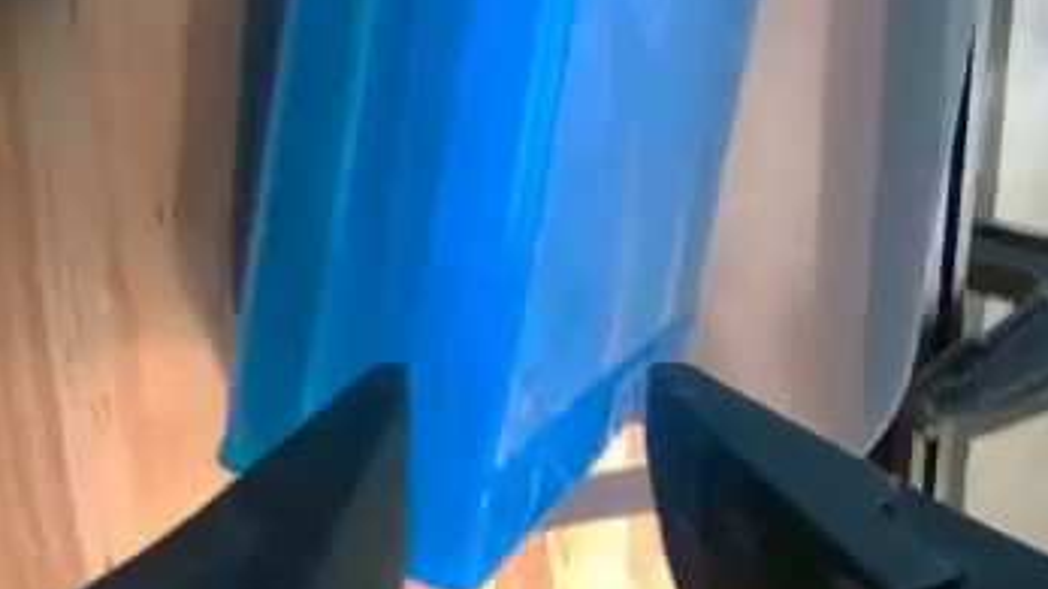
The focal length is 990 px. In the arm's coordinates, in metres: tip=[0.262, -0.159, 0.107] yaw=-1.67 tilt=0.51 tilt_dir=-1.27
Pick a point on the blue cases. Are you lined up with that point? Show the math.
Blue cases: at (502, 80)
Going straight down, the gripper lands at: (526, 397)
Error right in the picture ≈ -0.003 m
Error up in the picture ≈ 0.036 m
Picture right, in the arm's axes = (cos(yaw), sin(yaw)) = (cos(-1.67), sin(-1.67)) = (-0.099, -0.995)
Picture up, in the arm's axes = (-sin(yaw), cos(yaw)) = (0.995, -0.099)
Move = error right × picture right + error up × picture up = -0.003 × (-0.099, -0.995) + 0.036 × (0.995, -0.099) = (0.036, -0.001) m
Target = tip + move = (0.262, -0.159) + (0.036, -0.001) = (0.298, -0.160) m
Distance to move = √(0.036² + (-0.001)²) = 0.036 m
Lined up (within 0.02 m)? 0.036 ≥ 0.02, so no
